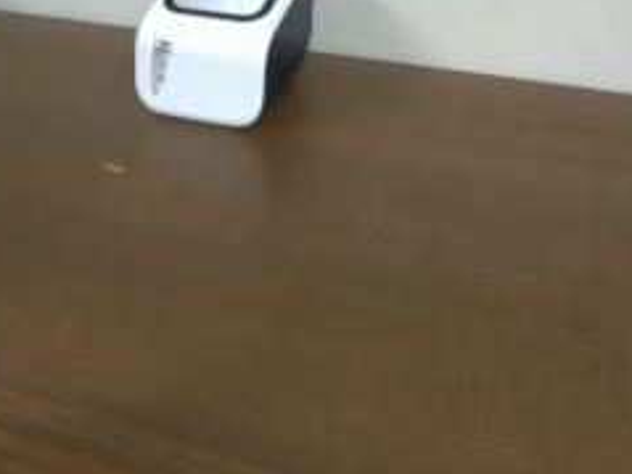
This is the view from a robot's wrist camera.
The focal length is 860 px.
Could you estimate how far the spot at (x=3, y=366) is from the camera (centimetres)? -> About 36.6 centimeters from the camera.
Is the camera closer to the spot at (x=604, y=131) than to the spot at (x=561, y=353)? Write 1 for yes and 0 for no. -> 0
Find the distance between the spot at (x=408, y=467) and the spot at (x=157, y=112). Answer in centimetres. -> Close to 32.2 centimeters.
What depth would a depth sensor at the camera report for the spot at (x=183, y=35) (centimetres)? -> It's about 52.8 centimeters away.
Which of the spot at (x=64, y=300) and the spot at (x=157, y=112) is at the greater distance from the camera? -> The spot at (x=157, y=112) lies farther out.
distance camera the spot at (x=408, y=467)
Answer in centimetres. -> About 32.4 centimeters from the camera.
